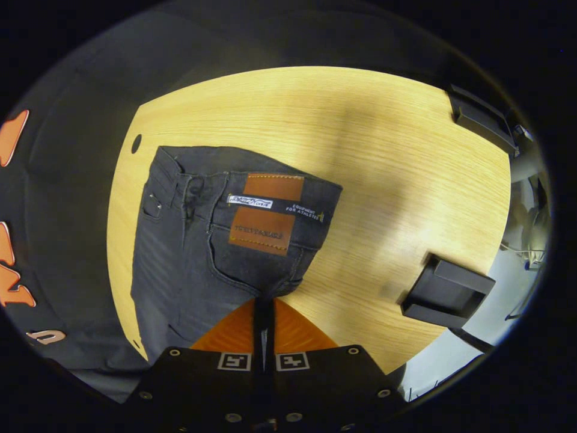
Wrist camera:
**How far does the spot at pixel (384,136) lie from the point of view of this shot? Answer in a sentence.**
The depth is 14.2 cm.

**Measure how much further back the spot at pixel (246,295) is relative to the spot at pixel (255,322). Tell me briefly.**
6.7 cm, approximately.

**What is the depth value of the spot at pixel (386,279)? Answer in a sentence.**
I'd estimate 14.0 cm.

